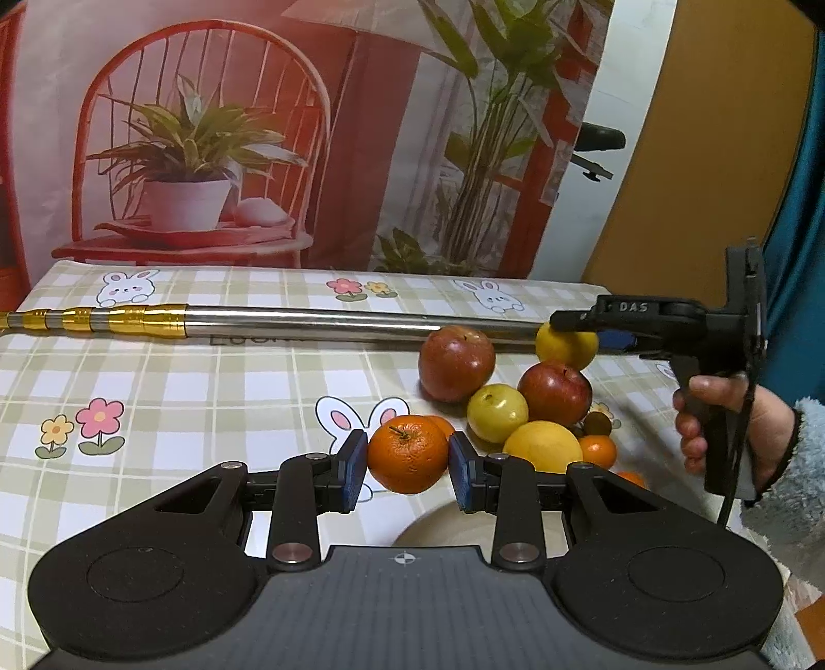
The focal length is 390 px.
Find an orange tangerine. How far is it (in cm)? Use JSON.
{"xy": [408, 454], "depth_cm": 14.0}
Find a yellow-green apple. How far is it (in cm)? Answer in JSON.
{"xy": [498, 413], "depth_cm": 27.5}
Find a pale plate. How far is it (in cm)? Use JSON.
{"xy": [439, 526], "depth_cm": 20.7}
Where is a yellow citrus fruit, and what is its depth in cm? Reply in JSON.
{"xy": [544, 446], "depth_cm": 23.9}
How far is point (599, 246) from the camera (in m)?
0.68
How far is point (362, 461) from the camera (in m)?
0.13
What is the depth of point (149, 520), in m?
0.06
